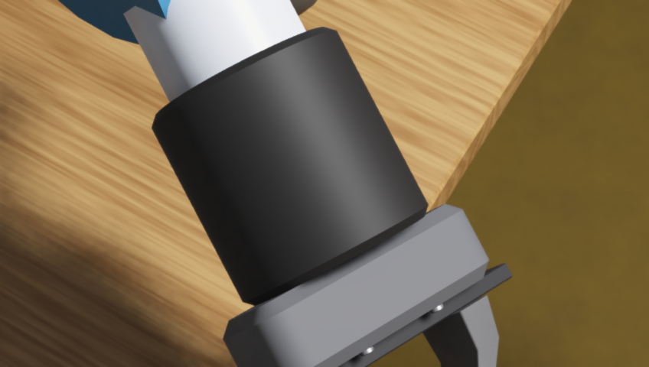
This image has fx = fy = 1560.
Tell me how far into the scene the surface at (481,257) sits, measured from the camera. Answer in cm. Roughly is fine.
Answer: About 55 cm.
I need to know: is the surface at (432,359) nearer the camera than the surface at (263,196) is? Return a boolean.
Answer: False
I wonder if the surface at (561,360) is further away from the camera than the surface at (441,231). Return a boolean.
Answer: True
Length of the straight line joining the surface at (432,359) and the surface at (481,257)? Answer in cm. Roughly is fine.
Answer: About 89 cm apart.
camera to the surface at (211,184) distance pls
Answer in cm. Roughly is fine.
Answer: Looks like 52 cm.
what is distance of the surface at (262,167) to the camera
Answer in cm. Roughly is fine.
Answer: 51 cm or so.
